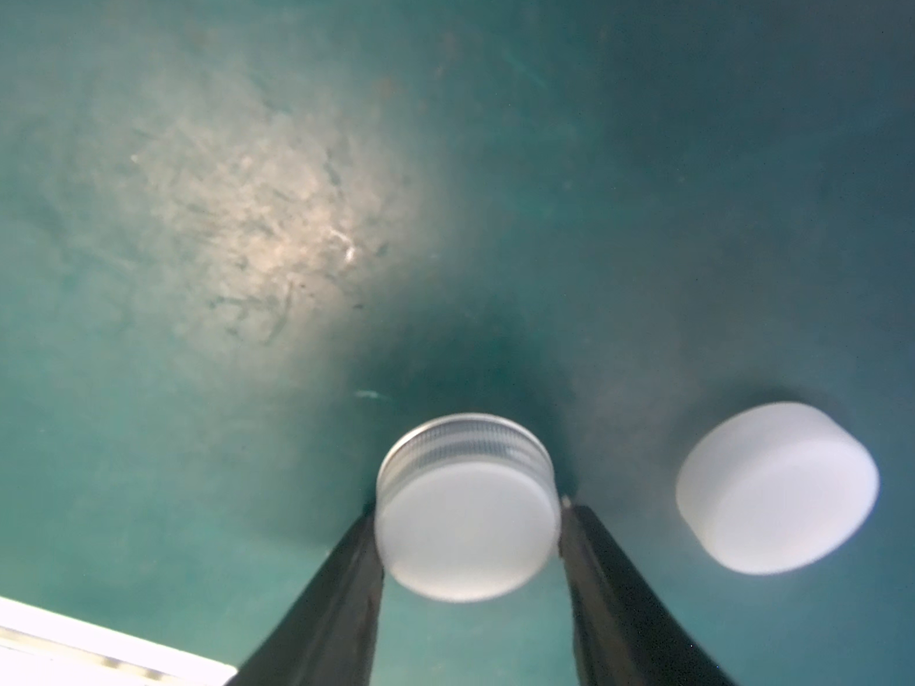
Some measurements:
Query: How far off are the gripper fingertips from the white bottle cap at (465, 512)?
Result: About 2.1cm.
